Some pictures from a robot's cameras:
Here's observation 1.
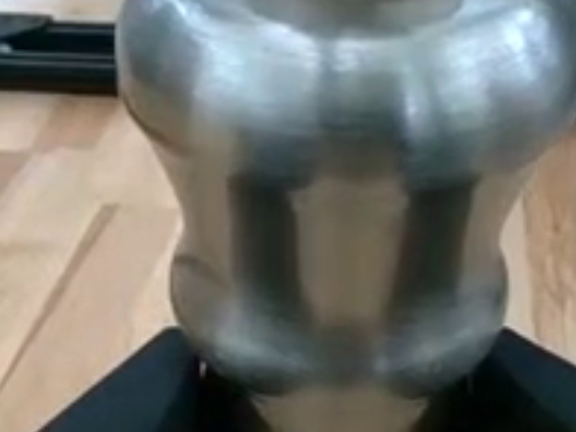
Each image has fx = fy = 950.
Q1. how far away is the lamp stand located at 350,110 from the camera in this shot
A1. 7.2 cm

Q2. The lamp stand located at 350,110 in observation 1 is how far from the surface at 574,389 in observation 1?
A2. 3.6 cm

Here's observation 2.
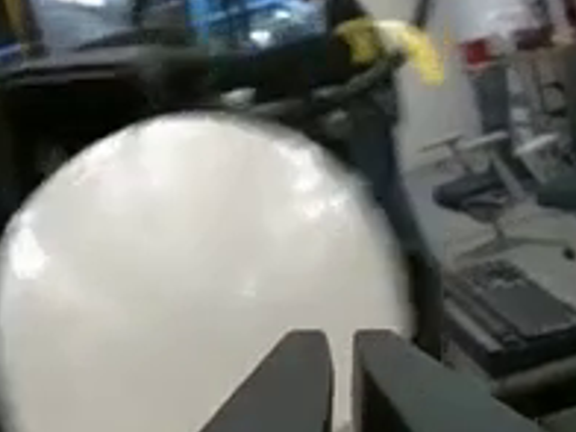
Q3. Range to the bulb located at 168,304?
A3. 12.3 cm

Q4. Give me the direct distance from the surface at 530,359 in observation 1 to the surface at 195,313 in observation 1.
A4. 3.4 cm

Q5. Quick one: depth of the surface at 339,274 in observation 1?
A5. 8.0 cm

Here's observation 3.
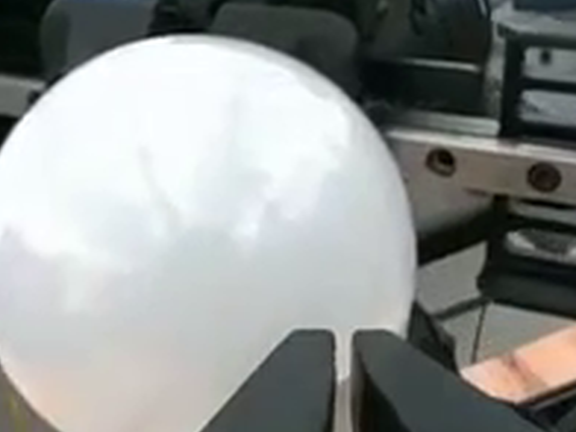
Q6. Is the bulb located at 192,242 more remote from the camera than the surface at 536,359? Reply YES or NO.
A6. NO

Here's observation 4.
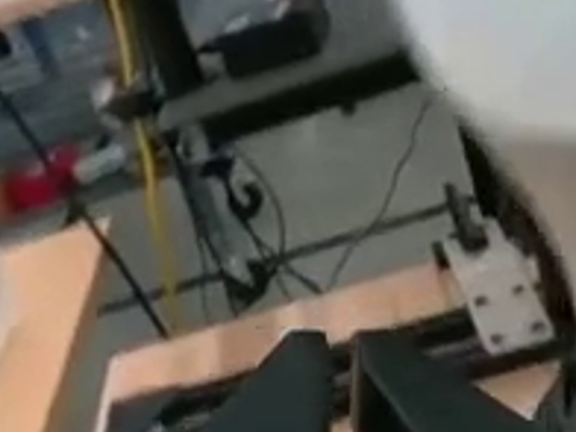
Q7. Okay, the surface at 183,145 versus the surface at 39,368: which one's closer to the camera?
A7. The surface at 39,368

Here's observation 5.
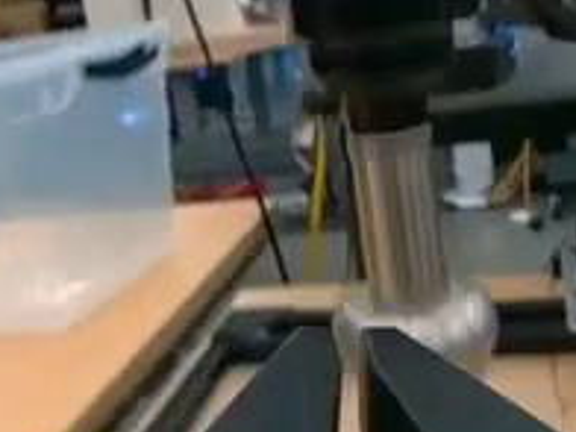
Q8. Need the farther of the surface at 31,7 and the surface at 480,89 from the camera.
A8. The surface at 31,7

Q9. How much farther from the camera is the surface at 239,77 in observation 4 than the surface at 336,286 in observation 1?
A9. 102.0 cm

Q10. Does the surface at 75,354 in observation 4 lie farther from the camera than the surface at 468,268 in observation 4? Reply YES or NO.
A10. YES

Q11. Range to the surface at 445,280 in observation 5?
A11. 23.0 cm

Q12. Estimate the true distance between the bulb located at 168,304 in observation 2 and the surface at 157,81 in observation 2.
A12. 13.9 cm

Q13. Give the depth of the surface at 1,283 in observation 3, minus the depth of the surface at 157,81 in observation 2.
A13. -12.6 cm

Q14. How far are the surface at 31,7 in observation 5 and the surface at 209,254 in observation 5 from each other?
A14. 191.6 cm

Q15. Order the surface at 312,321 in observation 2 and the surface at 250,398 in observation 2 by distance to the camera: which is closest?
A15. The surface at 250,398 in observation 2

